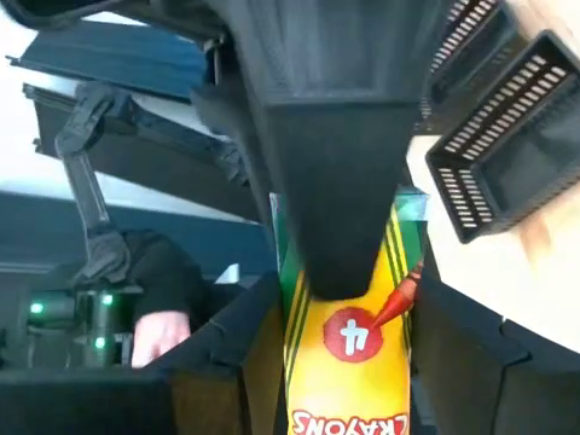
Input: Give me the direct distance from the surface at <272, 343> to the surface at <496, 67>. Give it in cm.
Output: Close to 38.5 centimeters.
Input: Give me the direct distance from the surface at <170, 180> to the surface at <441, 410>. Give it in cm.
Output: Close to 294.4 centimeters.
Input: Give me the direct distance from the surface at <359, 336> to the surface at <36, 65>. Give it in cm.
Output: Close to 271.1 centimeters.
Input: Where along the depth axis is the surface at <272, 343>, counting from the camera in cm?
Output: I'd estimate 8.2 centimeters.
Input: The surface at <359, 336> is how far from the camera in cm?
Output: Depth: 9.7 centimeters.
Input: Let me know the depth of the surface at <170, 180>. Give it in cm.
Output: 287.1 centimeters.
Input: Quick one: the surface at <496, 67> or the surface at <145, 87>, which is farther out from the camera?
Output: The surface at <145, 87> is further away.
